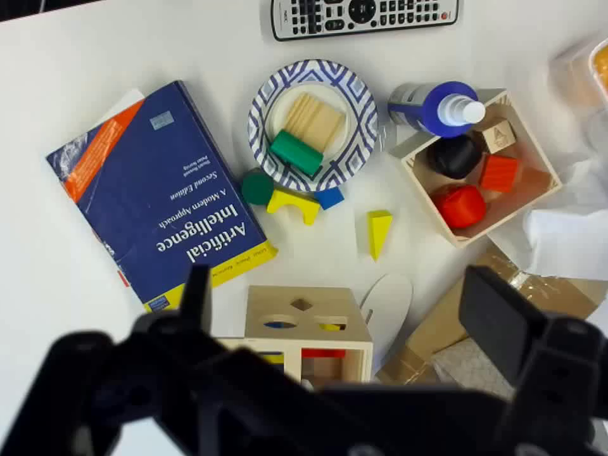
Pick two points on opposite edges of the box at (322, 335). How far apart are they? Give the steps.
True span ≈ 14.0 cm
Endpoints: (244, 334), (371, 337)
Apparent span = √((371 - 244)² + (337 - 334)²) = 127 px
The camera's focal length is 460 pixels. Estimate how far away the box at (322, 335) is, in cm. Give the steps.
Depth = focal length · true span / apparent span = 460 · 14.0 / 127 = 50.7 cm
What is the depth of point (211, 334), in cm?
65.5
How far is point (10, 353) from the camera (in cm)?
67.6
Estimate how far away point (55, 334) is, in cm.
66.4
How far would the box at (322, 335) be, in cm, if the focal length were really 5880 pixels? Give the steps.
Depth = focal length · true span / apparent span = 5880 · 14.0 / 127 = 648.2 cm
